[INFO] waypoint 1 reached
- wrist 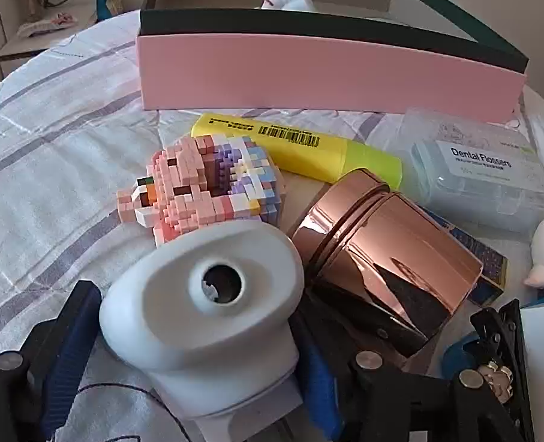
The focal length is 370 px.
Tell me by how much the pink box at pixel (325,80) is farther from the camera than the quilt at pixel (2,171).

About 6.1 centimetres.

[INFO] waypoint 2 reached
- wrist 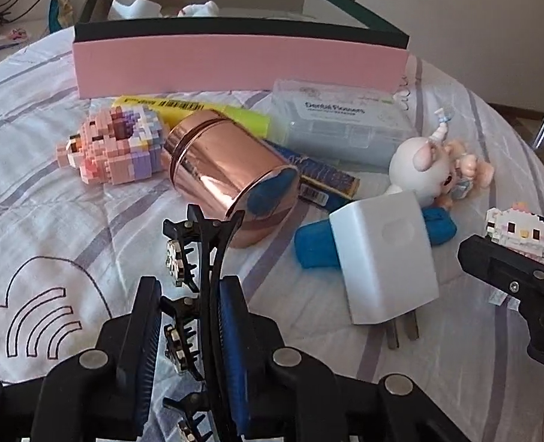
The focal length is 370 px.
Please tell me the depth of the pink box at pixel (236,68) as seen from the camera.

About 26.3 centimetres.

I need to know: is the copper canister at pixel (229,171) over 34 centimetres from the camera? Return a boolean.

False

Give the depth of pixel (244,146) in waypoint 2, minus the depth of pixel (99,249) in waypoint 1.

3.4 centimetres.

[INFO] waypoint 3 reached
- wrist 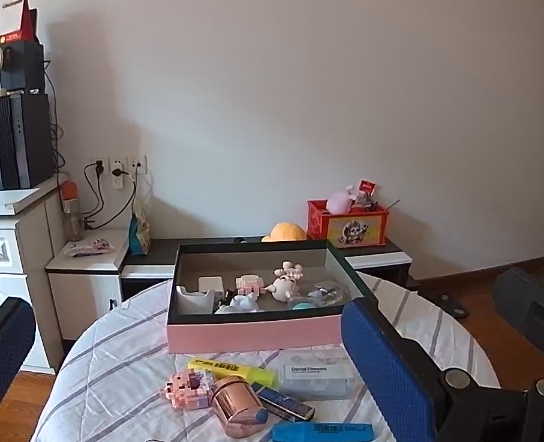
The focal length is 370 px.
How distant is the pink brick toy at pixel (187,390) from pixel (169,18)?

About 152.1 centimetres.

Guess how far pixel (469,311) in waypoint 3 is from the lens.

About 179.4 centimetres.

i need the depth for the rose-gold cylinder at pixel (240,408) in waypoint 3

About 32.0 centimetres.

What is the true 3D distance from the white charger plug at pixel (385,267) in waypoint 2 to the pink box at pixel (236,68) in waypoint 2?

About 19.3 centimetres.

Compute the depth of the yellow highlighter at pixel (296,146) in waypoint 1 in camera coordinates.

About 16.6 centimetres.

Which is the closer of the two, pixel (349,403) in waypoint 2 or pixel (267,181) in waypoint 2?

Pixel (349,403) in waypoint 2.

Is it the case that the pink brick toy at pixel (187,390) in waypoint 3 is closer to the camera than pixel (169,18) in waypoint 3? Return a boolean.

True

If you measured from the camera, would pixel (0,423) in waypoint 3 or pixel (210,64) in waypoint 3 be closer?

Pixel (0,423) in waypoint 3.

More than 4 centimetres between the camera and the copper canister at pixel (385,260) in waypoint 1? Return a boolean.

True

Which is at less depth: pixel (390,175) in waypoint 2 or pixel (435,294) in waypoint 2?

Pixel (435,294) in waypoint 2.

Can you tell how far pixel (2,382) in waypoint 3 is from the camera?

About 7.2 centimetres.

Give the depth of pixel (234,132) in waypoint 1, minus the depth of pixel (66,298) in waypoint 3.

-109.2 centimetres.

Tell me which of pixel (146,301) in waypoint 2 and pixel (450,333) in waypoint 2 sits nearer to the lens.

Pixel (146,301) in waypoint 2.

